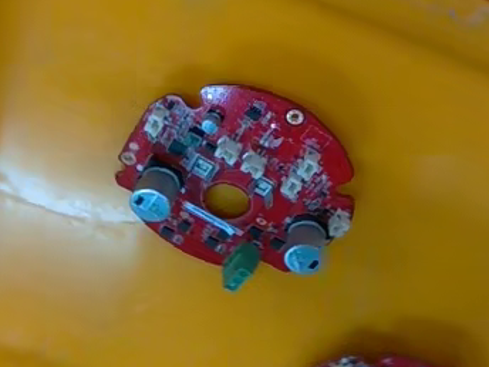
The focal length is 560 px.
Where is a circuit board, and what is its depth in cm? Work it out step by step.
Location: (285, 162)
Endpoints: (122, 164), (337, 186)
Apparent size = √((337 − 122)² + (186 − 164)²) = 216 px
Actual size ≈ 8.5 cm
Depth = focal length × actual size / apparent size = 560 × 8.5 / 216 = 22.0 cm
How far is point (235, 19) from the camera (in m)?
0.20
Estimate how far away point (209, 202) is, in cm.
23.1
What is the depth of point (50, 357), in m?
0.28
